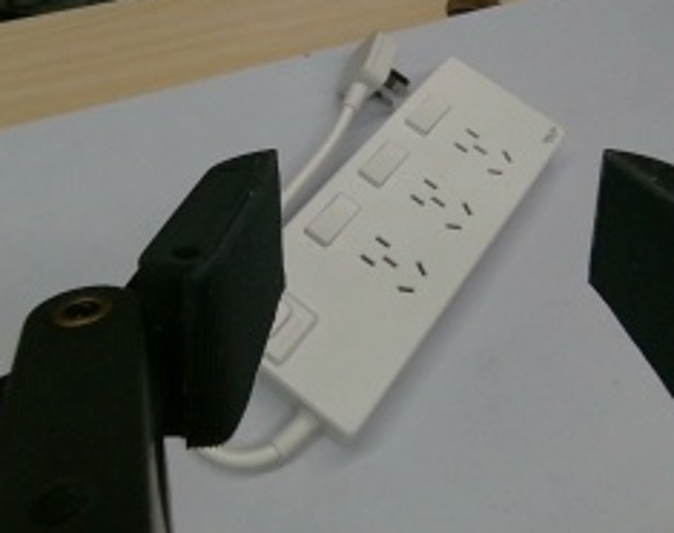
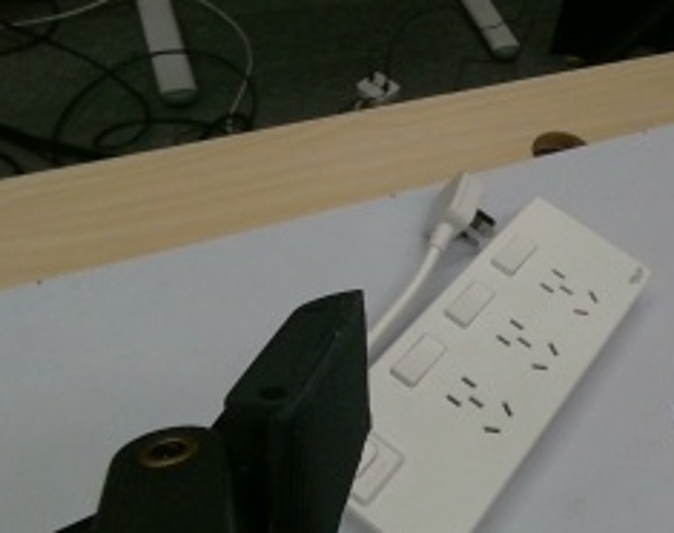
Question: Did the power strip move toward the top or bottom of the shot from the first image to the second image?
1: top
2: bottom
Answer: 2

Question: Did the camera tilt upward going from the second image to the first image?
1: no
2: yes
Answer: 1

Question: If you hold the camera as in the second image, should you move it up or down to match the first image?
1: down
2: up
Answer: 1

